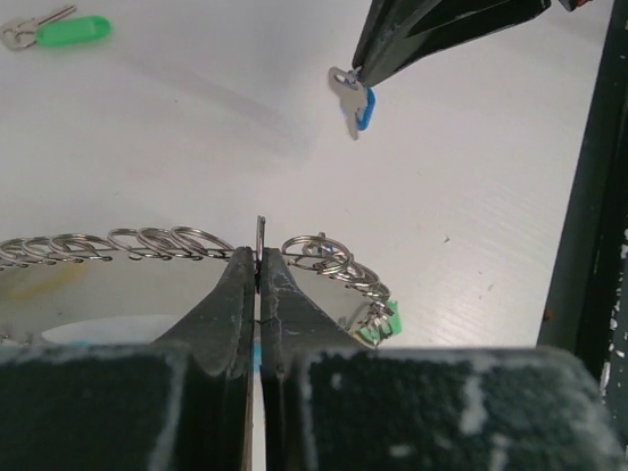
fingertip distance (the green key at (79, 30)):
248 millimetres
